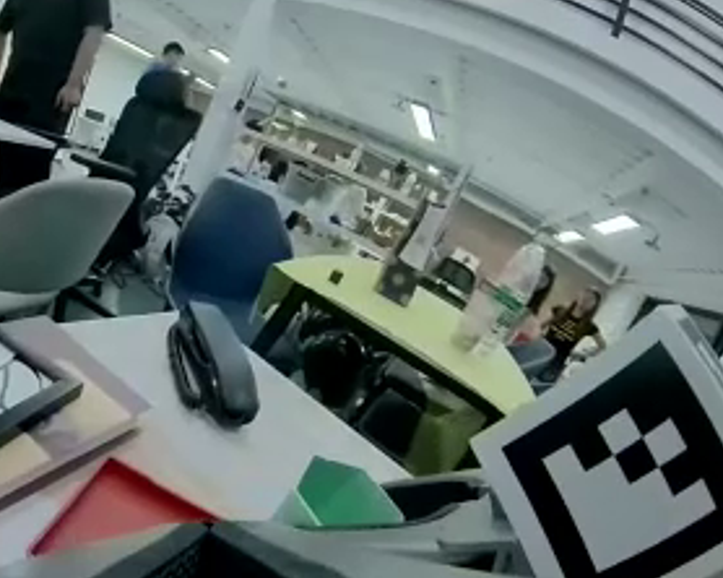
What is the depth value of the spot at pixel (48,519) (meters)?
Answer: 0.16 meters
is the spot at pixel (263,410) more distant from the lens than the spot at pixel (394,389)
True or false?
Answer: false
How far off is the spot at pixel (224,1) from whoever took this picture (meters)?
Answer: 3.36 meters
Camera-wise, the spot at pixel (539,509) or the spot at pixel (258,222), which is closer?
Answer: the spot at pixel (539,509)
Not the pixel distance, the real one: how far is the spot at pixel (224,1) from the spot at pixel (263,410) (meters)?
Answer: 4.35 meters
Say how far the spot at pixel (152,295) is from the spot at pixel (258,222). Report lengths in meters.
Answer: 1.00 meters
